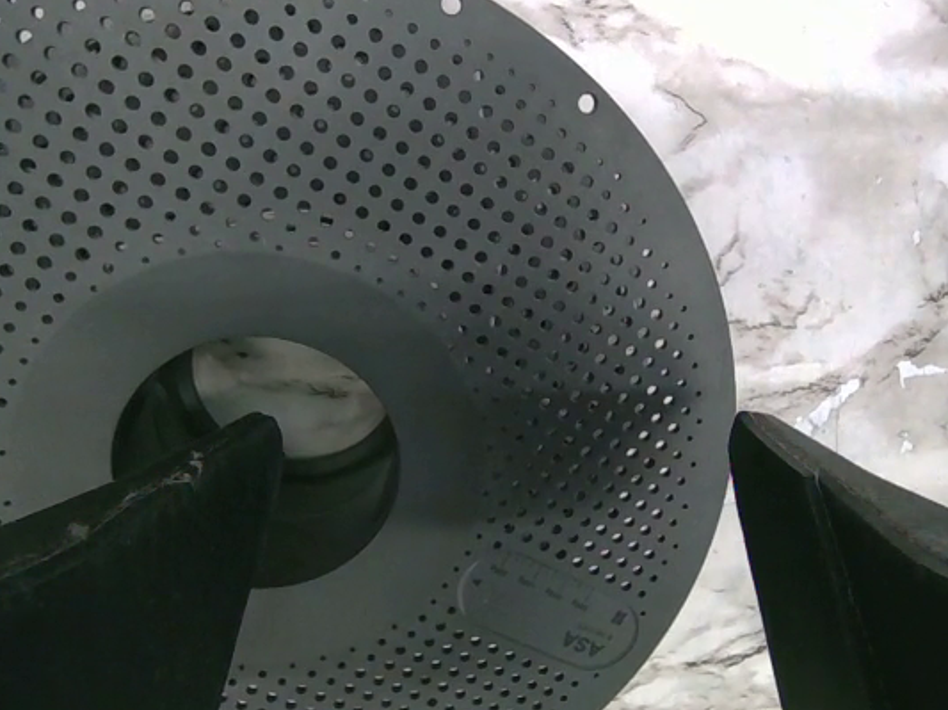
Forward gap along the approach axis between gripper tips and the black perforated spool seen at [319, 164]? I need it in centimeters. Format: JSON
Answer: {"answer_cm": 3.0}
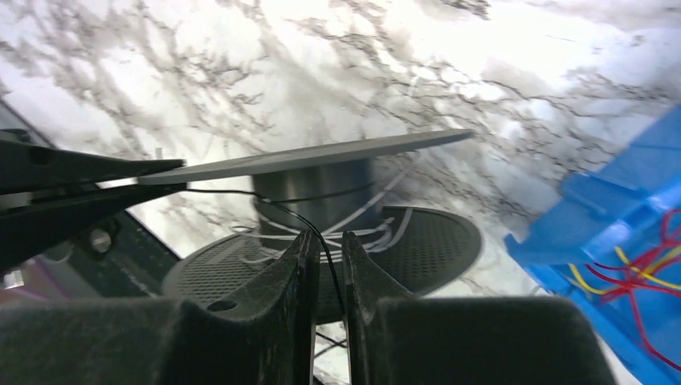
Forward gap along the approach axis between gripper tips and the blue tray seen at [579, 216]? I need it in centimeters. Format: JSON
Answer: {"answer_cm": 4.3}
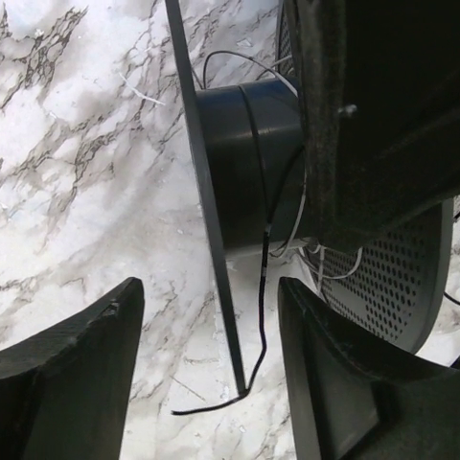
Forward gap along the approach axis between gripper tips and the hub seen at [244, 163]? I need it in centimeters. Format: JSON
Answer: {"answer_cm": 4.8}
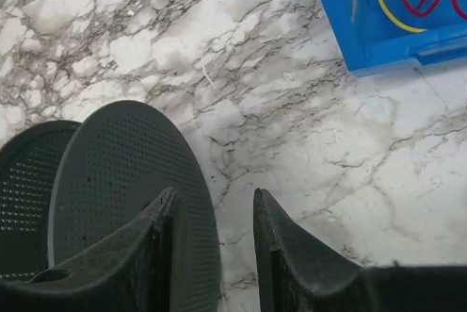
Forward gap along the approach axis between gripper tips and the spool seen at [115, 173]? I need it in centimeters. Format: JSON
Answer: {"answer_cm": 6.6}
